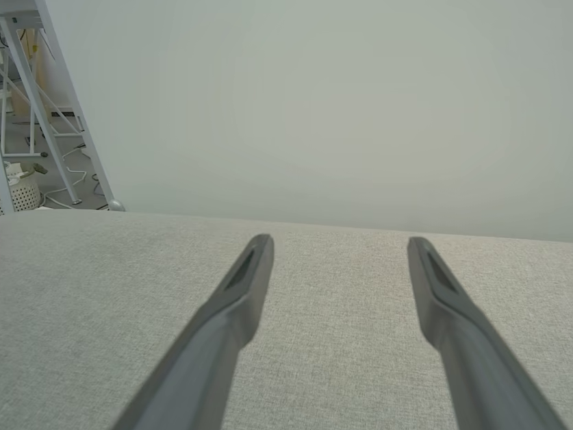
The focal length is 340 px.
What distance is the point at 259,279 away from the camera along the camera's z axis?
96 mm

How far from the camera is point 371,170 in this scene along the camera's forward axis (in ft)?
2.067

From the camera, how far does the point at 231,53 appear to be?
0.619 m

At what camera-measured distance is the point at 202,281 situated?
0.381 meters

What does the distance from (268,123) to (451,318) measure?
624mm

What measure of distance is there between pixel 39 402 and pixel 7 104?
2781 mm

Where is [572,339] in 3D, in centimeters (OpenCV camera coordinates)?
(25.4, 11.2, 26.5)

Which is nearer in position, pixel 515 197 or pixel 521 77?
pixel 521 77

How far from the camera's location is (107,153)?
2.771 feet

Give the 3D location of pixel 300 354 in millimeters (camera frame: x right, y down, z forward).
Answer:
(12, 118, 284)

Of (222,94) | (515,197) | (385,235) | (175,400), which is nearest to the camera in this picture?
(175,400)

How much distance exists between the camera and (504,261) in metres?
0.376

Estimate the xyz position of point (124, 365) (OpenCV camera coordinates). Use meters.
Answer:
(-0.133, 0.126, 0.295)

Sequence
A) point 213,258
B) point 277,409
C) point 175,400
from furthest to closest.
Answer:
point 213,258
point 277,409
point 175,400

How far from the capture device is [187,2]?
1.976 ft

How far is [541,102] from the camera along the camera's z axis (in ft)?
1.566

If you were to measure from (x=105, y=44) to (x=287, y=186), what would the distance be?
0.453 m

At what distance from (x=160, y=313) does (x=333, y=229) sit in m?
0.250

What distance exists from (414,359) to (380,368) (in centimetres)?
3.1

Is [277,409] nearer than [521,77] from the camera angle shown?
Yes

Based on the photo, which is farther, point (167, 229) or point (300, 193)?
point (300, 193)

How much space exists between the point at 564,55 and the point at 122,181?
3.036 feet

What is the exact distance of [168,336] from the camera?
0.316 m
